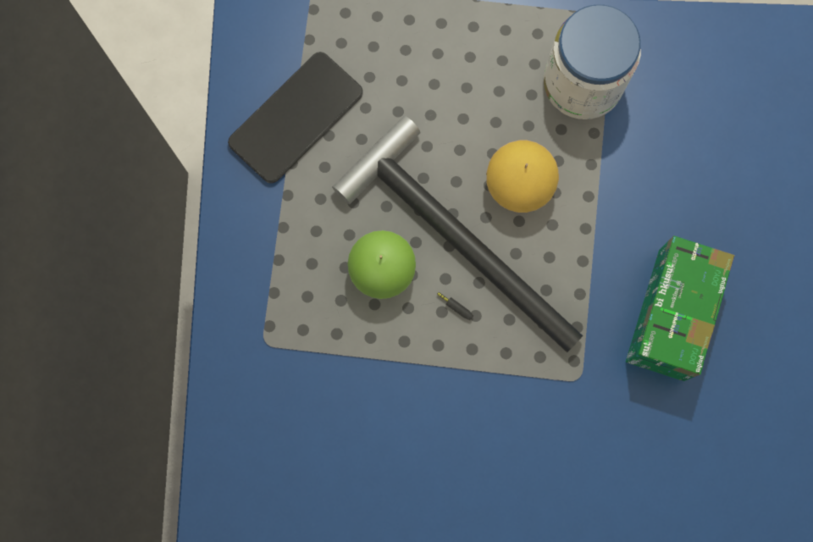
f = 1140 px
Estimate how far from the lens the jar is. (in meters)

approximately 1.14 metres

Estimate how far from the lens the hammer is. (in meters)

approximately 1.20 metres

Estimate how far from the lens the phone is. (in meters)

approximately 1.25 metres

Estimate how far from the lens the plug is. (in meters)

approximately 1.20 metres

Can I get the width of the phone? (in meters)

approximately 0.07 metres

How wide is the jar from the gripper's point of view? (in meters)

approximately 0.09 metres

